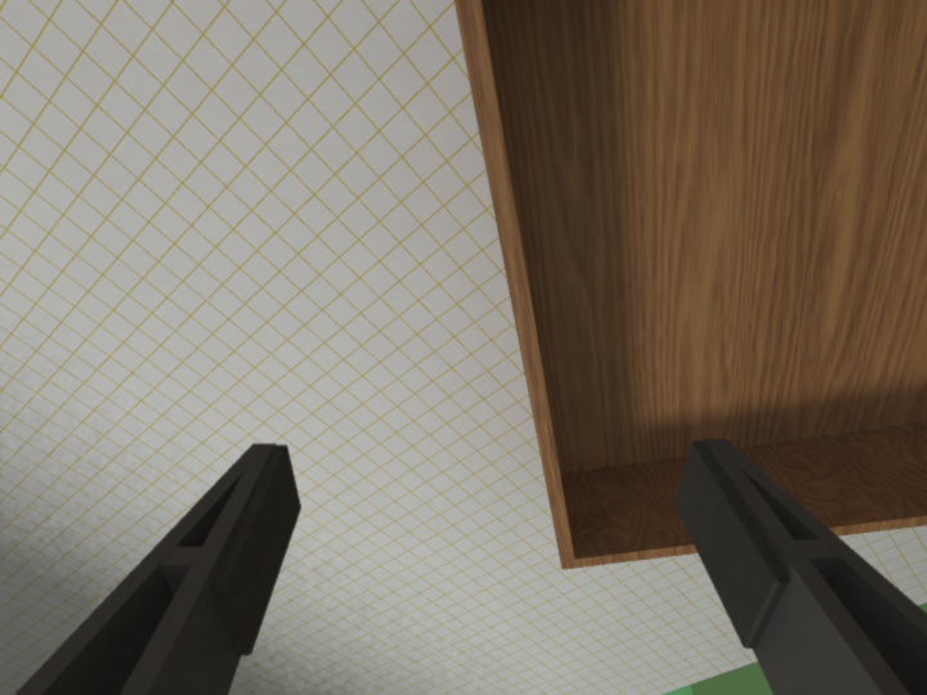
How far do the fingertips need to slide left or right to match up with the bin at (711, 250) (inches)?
Right: 4.6 in
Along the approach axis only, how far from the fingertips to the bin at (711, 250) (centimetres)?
16.1 cm
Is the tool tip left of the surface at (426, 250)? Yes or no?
No
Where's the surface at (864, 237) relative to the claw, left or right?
Right
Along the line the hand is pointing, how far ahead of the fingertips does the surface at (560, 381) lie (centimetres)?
16.5 cm
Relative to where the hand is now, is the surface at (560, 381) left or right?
Right
